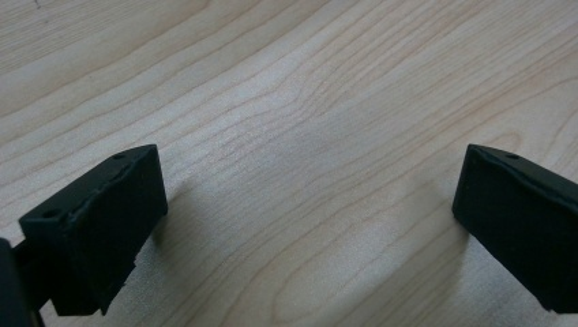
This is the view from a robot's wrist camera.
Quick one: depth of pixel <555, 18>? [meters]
It's 0.131 m away.
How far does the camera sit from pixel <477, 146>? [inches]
3.1 in or so.
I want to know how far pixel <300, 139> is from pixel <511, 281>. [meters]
Around 0.080 m, point to point.
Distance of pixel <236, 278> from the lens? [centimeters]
Looks like 9.0 cm.
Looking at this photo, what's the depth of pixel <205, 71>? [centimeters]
Looks like 11.7 cm.
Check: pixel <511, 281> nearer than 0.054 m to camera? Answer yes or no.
No.
